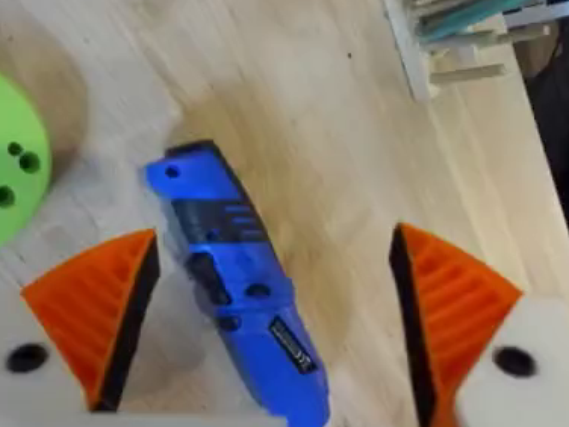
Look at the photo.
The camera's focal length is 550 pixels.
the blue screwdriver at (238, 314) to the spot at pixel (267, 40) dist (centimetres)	17
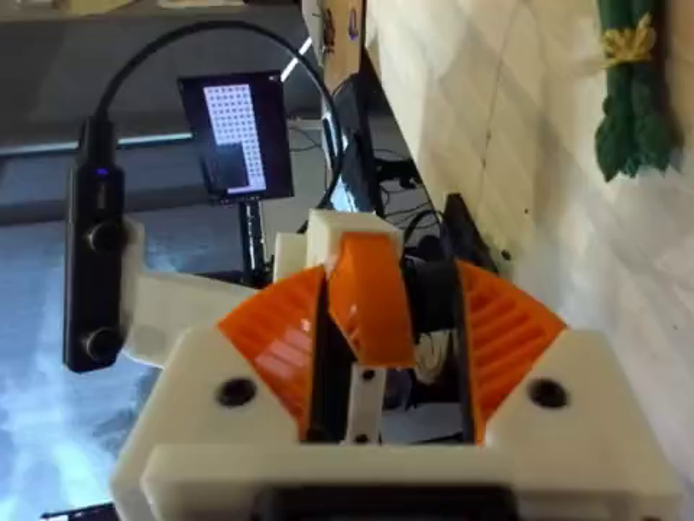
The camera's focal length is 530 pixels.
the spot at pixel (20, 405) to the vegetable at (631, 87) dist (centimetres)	272
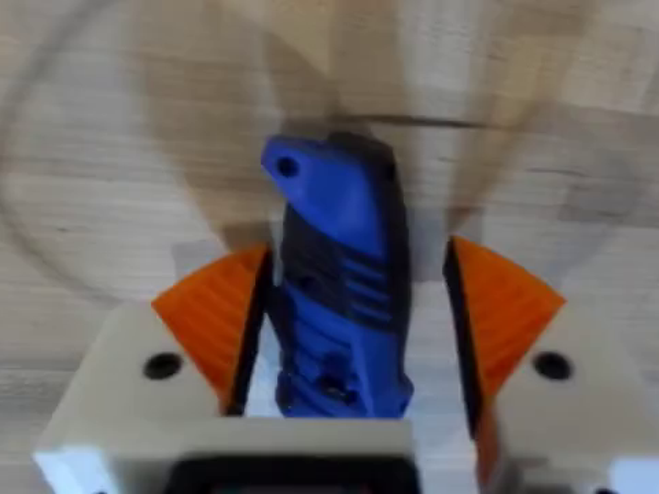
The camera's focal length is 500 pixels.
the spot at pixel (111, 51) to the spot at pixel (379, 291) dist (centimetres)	12
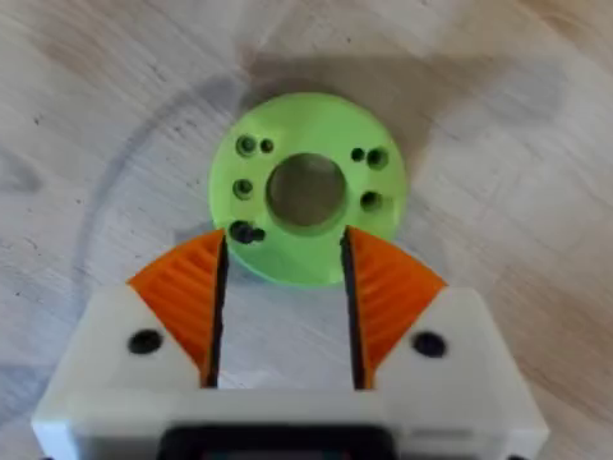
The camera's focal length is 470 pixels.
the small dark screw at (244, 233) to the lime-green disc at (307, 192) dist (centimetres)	4
